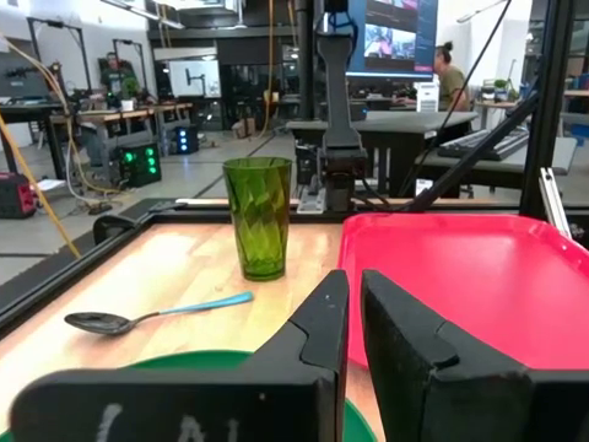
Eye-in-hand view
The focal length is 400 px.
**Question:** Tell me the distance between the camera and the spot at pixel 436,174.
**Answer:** It's 1.03m away.

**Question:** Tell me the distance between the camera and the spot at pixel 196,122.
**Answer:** It's 5.69m away.

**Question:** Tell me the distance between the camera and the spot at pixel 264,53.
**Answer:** It's 5.42m away.

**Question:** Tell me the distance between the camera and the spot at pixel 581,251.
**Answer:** It's 0.55m away.

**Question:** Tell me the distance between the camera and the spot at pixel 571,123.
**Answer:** It's 4.92m away.

